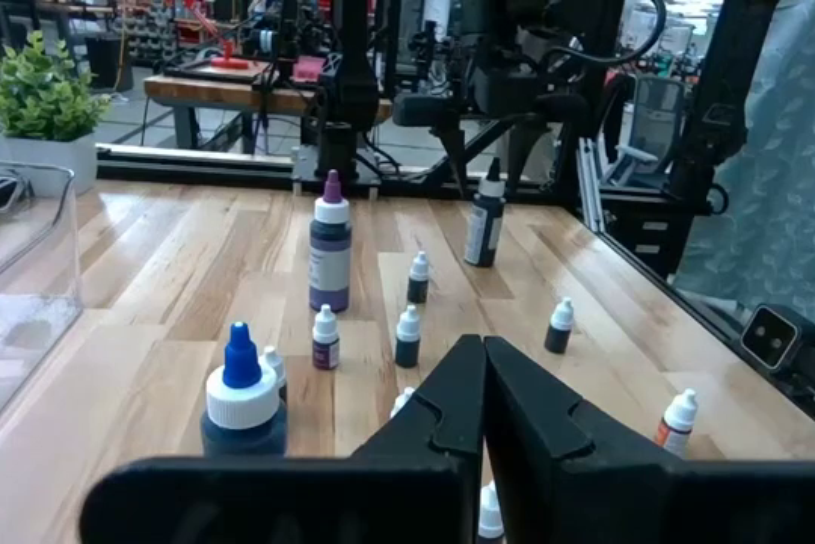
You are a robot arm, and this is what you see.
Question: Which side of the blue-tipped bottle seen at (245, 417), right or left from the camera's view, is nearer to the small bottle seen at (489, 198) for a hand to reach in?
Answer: Right.

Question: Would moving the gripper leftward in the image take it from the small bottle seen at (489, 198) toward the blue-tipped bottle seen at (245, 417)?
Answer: Yes.

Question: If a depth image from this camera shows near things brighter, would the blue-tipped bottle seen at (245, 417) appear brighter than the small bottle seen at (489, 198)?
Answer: Yes.

